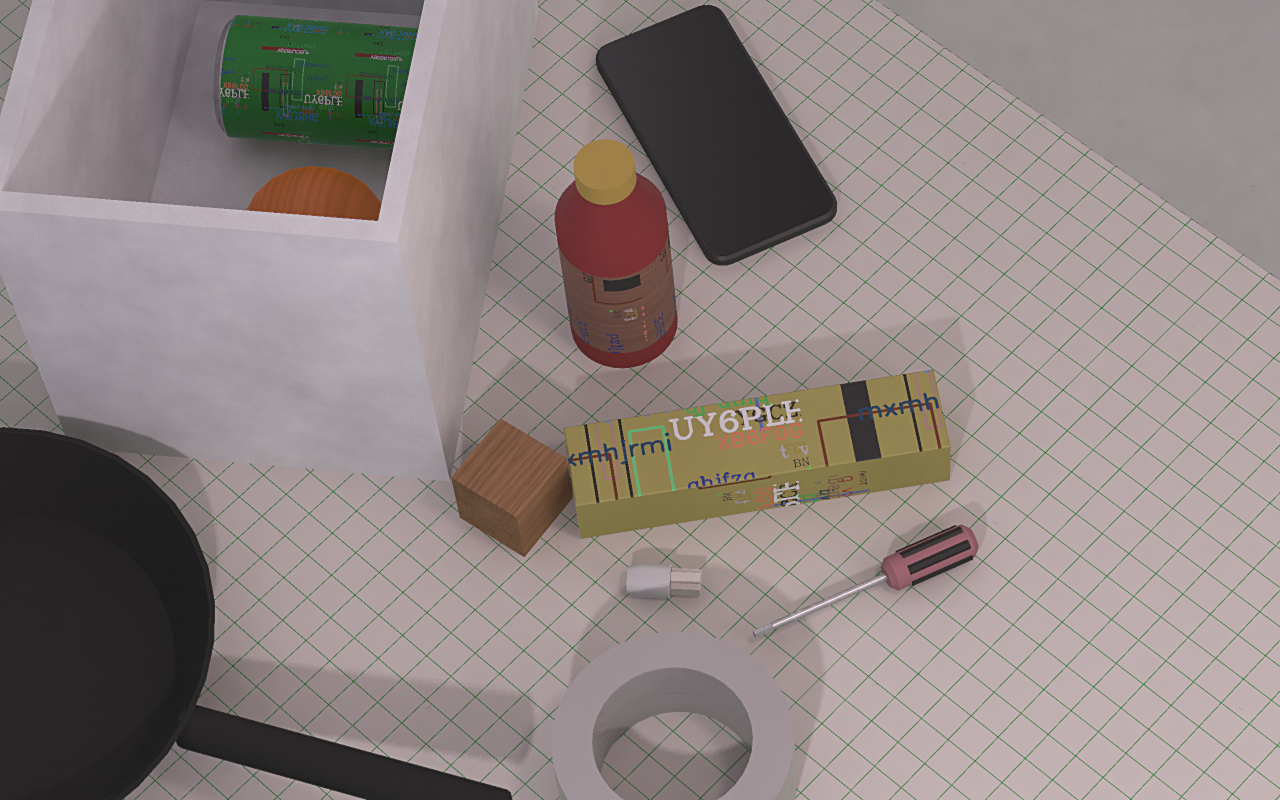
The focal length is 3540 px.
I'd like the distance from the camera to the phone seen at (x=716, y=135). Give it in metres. Maybe 1.89 meters.
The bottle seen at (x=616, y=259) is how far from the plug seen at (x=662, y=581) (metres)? About 0.16 meters apart.
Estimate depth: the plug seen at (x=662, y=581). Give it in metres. About 1.75 meters from the camera.
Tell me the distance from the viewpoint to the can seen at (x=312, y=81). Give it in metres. The camera is 1.86 meters from the can seen at (x=312, y=81).
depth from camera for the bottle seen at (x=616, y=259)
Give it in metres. The bottle seen at (x=616, y=259) sits about 1.74 meters away.
